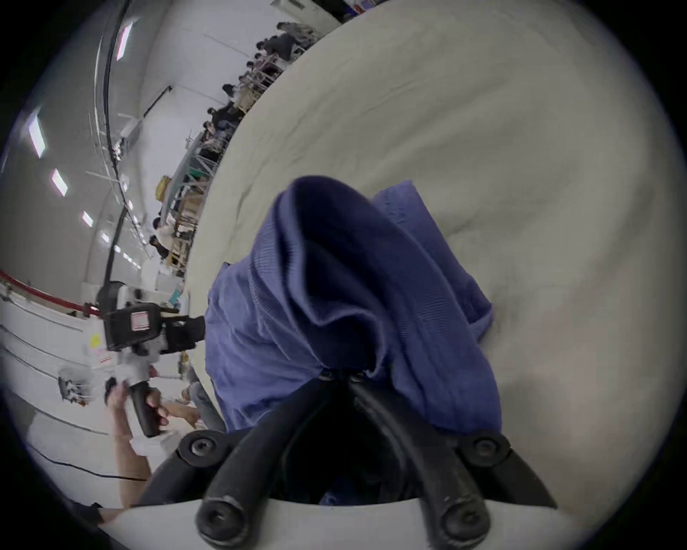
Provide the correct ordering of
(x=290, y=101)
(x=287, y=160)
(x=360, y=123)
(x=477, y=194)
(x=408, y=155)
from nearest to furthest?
1. (x=477, y=194)
2. (x=408, y=155)
3. (x=360, y=123)
4. (x=287, y=160)
5. (x=290, y=101)

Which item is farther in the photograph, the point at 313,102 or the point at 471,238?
the point at 313,102

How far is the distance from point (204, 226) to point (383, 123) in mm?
784

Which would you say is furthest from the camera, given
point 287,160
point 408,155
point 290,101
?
point 290,101

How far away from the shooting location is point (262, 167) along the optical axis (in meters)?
0.296

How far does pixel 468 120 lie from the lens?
3.22 inches

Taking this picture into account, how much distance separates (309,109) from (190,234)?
4.286 meters

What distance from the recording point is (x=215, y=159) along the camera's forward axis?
595.4cm

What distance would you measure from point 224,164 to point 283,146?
0.765m

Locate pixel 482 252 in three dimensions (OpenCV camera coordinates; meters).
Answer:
(0.066, -0.011, 0.082)

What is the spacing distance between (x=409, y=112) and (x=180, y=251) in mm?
4257

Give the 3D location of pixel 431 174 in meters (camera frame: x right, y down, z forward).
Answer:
(0.048, -0.054, 0.095)

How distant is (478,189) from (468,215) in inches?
0.59

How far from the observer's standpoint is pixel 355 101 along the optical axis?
0.161 metres

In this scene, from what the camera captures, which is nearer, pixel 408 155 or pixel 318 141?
pixel 408 155

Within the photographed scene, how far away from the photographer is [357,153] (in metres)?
0.139

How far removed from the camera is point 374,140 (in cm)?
13.0

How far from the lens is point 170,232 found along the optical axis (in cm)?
283.2

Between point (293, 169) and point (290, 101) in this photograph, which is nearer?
point (293, 169)

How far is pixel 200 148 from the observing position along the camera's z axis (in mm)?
5344

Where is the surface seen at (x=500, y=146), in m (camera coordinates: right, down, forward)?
(0.083, -0.068, 0.072)

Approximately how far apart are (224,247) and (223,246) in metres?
0.013

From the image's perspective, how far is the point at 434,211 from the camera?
0.313 feet
